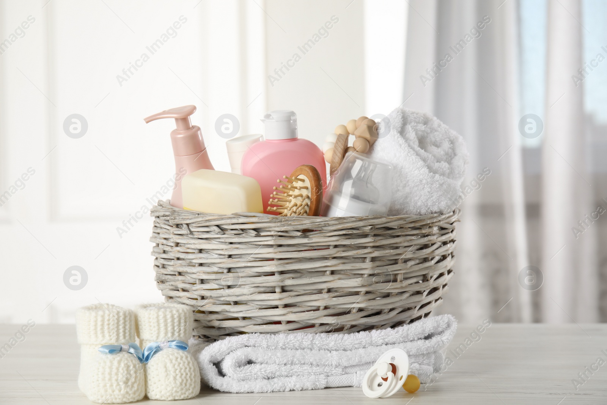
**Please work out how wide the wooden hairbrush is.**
The real-world width of the wooden hairbrush is close to 5.0 centimetres.

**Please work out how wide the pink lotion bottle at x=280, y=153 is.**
The real-world width of the pink lotion bottle at x=280, y=153 is close to 8.0 centimetres.

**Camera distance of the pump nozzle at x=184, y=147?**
The distance from the camera to the pump nozzle at x=184, y=147 comes out to 86.2 centimetres.

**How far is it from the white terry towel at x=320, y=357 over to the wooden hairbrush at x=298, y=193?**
The wooden hairbrush at x=298, y=193 lies at a distance from the white terry towel at x=320, y=357 of about 15.8 centimetres.

